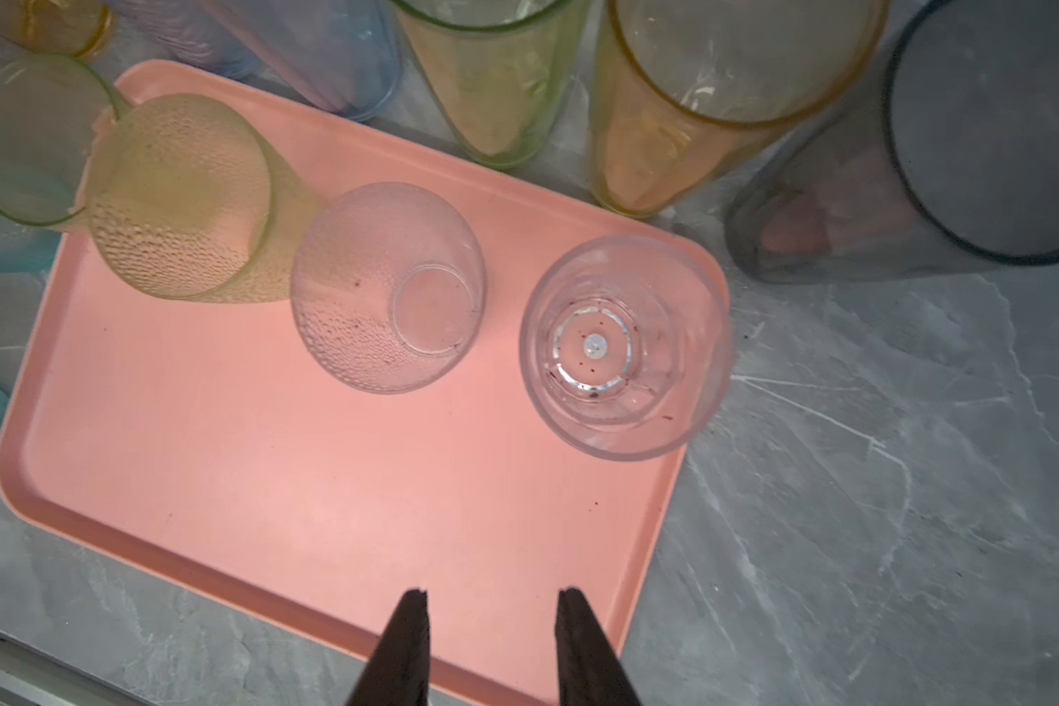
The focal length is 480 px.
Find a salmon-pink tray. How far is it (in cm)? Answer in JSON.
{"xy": [302, 495], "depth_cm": 28.4}
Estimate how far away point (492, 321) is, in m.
0.281
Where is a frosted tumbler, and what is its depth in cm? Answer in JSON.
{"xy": [500, 28], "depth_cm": 14.3}
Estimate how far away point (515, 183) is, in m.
0.274
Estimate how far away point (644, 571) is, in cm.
26.5
